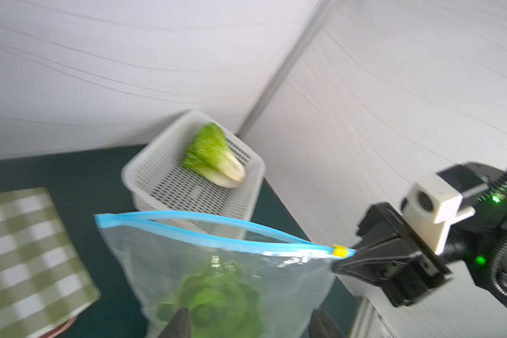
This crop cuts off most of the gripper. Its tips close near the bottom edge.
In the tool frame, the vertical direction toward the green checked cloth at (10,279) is down.
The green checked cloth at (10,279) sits 16 inches from the gripper's fingertips.
